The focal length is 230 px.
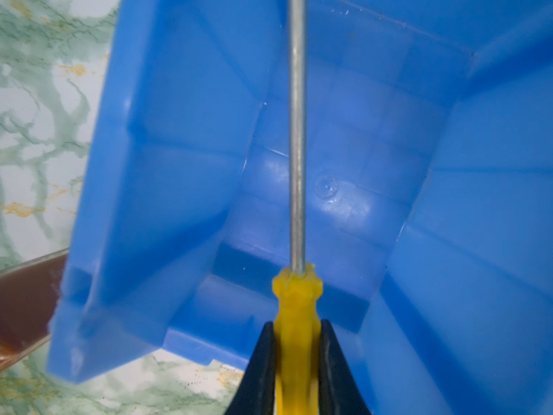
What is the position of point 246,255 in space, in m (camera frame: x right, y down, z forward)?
(-0.022, 0.035, 0.184)

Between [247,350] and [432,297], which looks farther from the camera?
[247,350]

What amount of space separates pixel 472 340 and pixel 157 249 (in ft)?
0.452

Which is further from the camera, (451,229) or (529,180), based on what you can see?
(451,229)

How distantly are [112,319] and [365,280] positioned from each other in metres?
0.158

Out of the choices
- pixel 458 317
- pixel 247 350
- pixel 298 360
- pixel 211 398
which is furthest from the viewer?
pixel 211 398

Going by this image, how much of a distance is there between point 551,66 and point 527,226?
67 millimetres

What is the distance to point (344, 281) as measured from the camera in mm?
180

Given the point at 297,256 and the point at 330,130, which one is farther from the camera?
the point at 330,130

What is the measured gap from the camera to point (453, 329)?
10.6 cm

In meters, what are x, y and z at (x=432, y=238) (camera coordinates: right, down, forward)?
(0.095, 0.017, 0.137)

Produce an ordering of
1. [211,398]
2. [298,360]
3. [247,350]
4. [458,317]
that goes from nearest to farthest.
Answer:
[298,360] < [458,317] < [247,350] < [211,398]

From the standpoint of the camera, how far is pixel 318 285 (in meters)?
0.084

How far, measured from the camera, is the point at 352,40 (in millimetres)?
152

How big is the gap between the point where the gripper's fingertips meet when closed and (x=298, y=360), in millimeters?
17

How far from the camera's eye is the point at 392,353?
142 mm

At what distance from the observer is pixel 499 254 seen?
9.4 cm

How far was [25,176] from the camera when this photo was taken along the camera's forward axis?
7.58 inches

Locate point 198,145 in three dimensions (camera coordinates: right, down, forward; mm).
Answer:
(-34, -26, 103)

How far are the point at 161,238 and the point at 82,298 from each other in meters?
0.032

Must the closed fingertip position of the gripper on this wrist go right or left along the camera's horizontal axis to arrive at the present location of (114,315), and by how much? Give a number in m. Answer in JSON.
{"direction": "left", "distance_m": 0.062}

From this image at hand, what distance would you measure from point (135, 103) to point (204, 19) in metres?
0.037

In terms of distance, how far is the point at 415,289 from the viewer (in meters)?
0.140

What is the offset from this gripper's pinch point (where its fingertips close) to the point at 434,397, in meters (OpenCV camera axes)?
(0.068, 0.033, 0.009)

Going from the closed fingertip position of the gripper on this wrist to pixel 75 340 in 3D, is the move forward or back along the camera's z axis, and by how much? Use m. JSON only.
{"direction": "back", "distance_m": 0.019}

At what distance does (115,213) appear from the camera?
7.0 centimetres

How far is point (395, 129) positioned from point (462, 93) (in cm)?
4.6
